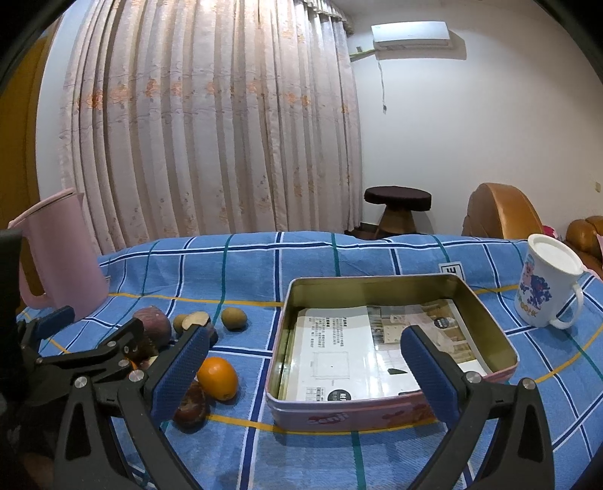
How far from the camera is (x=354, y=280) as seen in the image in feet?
0.820

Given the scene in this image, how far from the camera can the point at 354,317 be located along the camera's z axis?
254 millimetres

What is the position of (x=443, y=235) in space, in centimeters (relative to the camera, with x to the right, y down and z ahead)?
(21.0, -3.6, 30.2)

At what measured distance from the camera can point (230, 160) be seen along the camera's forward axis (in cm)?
115.0

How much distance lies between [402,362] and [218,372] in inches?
6.47

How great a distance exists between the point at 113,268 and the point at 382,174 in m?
2.447

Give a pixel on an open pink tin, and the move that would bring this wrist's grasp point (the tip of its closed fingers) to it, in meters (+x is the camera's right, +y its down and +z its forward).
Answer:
(392, 409), offset (0.056, 0.061, -0.010)

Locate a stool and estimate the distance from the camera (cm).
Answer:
[398, 205], 180.6 cm

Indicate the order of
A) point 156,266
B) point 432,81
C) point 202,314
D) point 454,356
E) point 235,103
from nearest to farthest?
point 454,356
point 202,314
point 156,266
point 235,103
point 432,81

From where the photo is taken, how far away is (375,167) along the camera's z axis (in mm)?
2256

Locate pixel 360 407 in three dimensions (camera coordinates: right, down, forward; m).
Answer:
(0.035, 0.092, 0.120)

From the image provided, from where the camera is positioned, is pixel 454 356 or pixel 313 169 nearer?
pixel 454 356

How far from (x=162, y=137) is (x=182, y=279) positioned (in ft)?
2.835

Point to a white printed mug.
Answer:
(547, 281)

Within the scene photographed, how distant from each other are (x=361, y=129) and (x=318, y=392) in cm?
255.9

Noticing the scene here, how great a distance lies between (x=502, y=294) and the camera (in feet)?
0.789

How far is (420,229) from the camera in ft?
7.451

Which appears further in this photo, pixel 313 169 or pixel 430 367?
pixel 313 169

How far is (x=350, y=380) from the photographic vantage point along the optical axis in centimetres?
18.1

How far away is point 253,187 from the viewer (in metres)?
1.284
